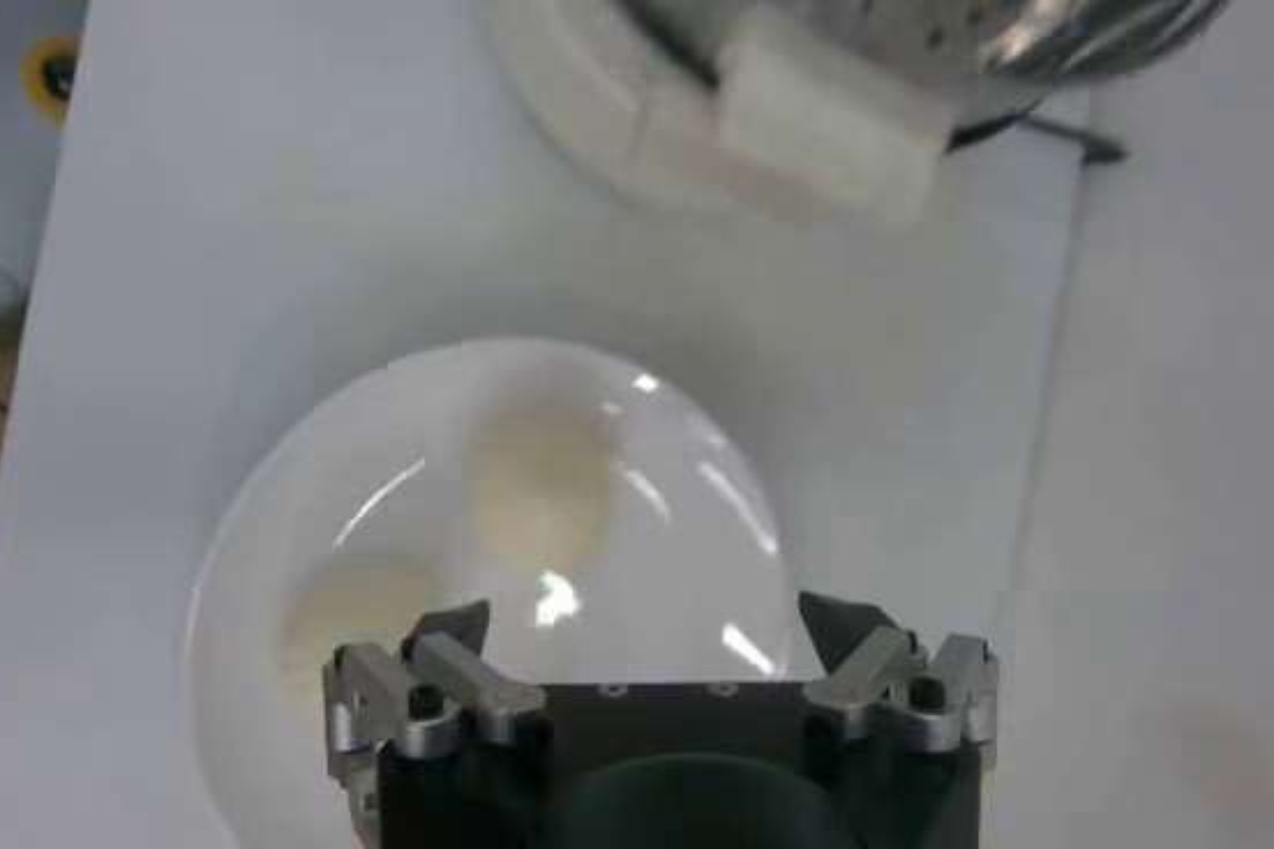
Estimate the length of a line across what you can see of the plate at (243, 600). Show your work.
True size ≈ 29.6 cm
Edge pixels: (191, 670), (747, 464)
Size in pixels = √((747 − 191)² + (670 − 464)²) = 593 px
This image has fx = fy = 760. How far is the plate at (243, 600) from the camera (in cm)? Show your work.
Depth = focal length × true size / size in pixels = 760 × 29.6 / 593 = 37.9 cm
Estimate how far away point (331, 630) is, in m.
0.373
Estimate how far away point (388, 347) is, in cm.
38.8
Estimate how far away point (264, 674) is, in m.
0.363
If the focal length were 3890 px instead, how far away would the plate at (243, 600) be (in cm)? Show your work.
Depth = focal length × true size / size in pixels = 3890 × 29.6 / 593 = 194.2 cm
